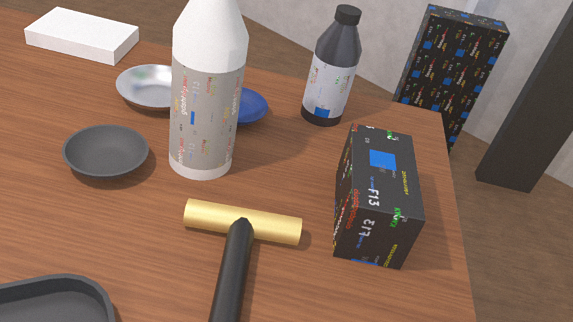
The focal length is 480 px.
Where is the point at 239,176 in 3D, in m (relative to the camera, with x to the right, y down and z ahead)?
(-0.052, 0.017, 0.534)

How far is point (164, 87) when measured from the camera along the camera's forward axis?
24.94 inches

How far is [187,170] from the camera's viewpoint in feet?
1.676

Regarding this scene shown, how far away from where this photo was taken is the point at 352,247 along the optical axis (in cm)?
45.9

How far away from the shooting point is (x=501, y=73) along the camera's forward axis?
2290 mm

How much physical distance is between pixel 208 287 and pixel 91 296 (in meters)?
0.094

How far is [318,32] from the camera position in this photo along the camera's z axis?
9.282 ft

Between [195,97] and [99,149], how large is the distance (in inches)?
5.61

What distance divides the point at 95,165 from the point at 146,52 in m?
0.256

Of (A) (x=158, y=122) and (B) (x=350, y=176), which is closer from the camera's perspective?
(B) (x=350, y=176)

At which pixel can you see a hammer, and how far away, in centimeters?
(237, 247), 42.6 centimeters

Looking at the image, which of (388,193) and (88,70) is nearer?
(388,193)

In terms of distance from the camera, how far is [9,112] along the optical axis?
0.547 meters

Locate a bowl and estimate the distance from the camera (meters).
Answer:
(146, 86), 0.627 meters

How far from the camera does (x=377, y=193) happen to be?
0.443 metres

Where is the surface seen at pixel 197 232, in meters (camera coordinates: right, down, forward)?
(-0.085, 0.069, 0.463)

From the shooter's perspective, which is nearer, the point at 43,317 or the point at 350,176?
the point at 43,317

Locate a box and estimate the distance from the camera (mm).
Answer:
[82, 36], 657 mm

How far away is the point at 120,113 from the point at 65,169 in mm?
112

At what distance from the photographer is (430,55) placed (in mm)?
1980
